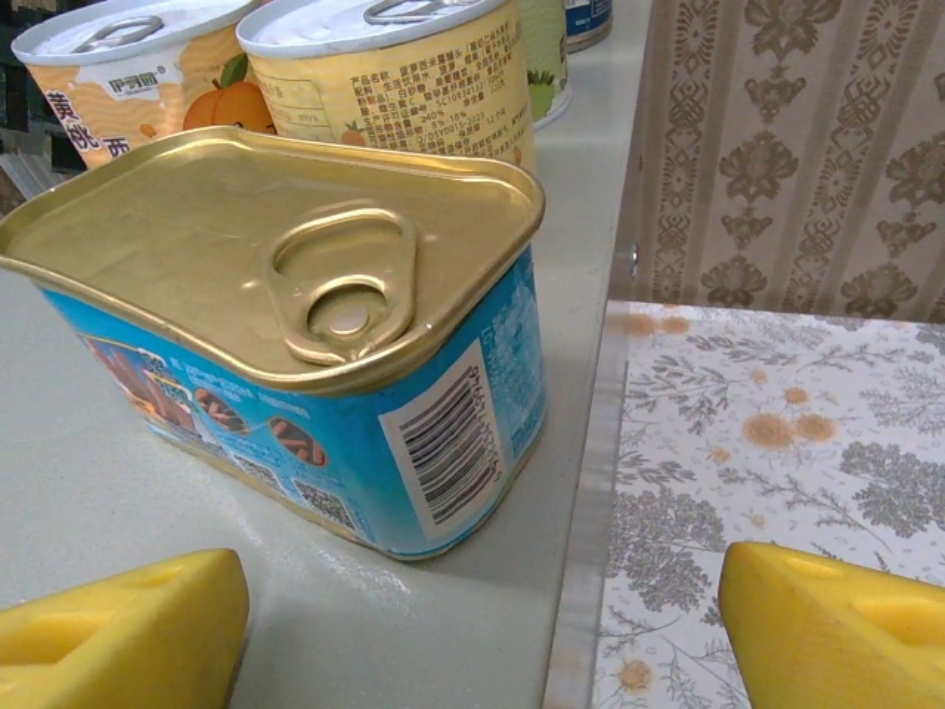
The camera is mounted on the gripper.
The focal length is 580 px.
[request] How far ahead of the fingertips is the gold-topped oblong tin at (163, 237), measured along the gripper's pointing direction? Reply in plain English.
[reply] 2.5 cm along the approach axis.
[request] What planar move lines the claw up with the gold-topped oblong tin at (163, 237), no forward motion? Reply in plain English.
[reply] Approximately 5.3 cm to the left and 4.9 cm up.
